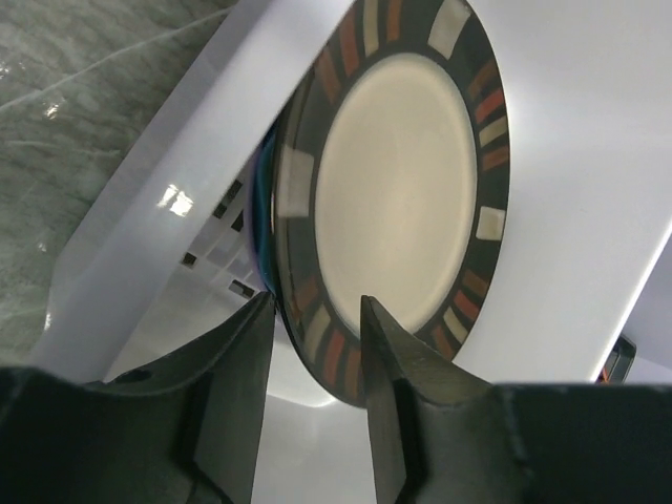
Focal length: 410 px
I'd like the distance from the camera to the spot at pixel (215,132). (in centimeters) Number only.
7

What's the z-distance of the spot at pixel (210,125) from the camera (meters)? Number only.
0.07

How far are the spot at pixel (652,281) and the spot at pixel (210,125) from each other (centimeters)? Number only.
79

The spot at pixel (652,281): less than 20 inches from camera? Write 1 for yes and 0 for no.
0

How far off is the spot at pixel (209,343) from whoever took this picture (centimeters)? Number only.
9

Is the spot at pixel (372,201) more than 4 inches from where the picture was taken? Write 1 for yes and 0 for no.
1

